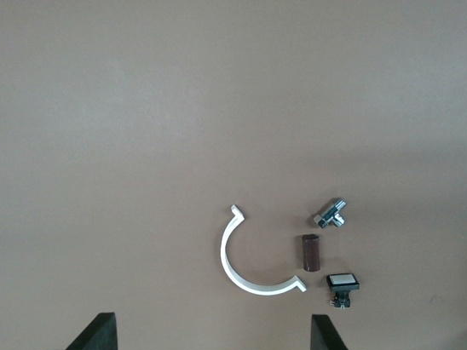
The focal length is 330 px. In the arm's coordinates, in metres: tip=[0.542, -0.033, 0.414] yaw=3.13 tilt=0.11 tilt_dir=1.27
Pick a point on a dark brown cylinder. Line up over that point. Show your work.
Dark brown cylinder: at (310, 240)
Where the gripper would land: (236, 196)
Error right in the picture ≈ 0.126 m
Error up in the picture ≈ -0.074 m
Picture right, in the arm's axes = (cos(yaw), sin(yaw)) = (cos(3.13), sin(3.13)) = (-1.000, 0.012)
Picture up, in the arm's axes = (-sin(yaw), cos(yaw)) = (-0.012, -1.000)
Move = error right × picture right + error up × picture up = 0.126 × (-1.000, 0.012) + (-0.074) × (-0.012, -1.000) = (-0.125, 0.076) m
Goal = tip + move = (0.542, -0.033) + (-0.125, 0.076) = (0.417, 0.043) m
Length of the move = √((-0.125)² + 0.076²) = 0.146 m
Lined up before moving (within 0.02 m)? 0.146 ≥ 0.02, so no
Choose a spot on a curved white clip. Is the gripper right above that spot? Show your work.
Curved white clip: at (261, 289)
Where the gripper would land: (236, 196)
Error right in the picture ≈ 0.042 m
Error up in the picture ≈ -0.171 m
Picture right, in the arm's axes = (cos(yaw), sin(yaw)) = (cos(3.13), sin(3.13)) = (-1.000, 0.012)
Picture up, in the arm's axes = (-sin(yaw), cos(yaw)) = (-0.012, -1.000)
Move = error right × picture right + error up × picture up = 0.042 × (-1.000, 0.012) + (-0.171) × (-0.012, -1.000) = (-0.040, 0.172) m
Goal = tip + move = (0.542, -0.033) + (-0.040, 0.172) = (0.502, 0.139) m
Length of the move = √((-0.040)² + 0.172²) = 0.177 m
Lined up (within 0.02 m)? 0.177 ≥ 0.02, so no
